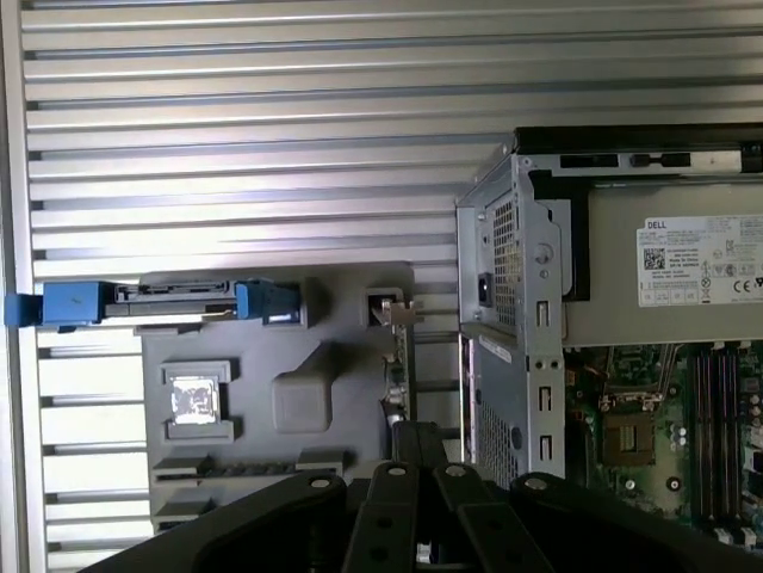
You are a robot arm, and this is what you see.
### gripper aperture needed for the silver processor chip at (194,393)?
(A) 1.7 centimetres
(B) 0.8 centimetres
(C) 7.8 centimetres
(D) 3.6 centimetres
D

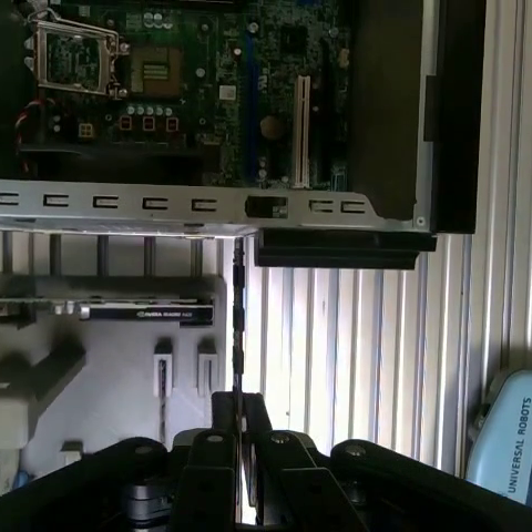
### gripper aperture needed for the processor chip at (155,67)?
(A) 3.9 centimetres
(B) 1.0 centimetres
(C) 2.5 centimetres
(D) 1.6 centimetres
A

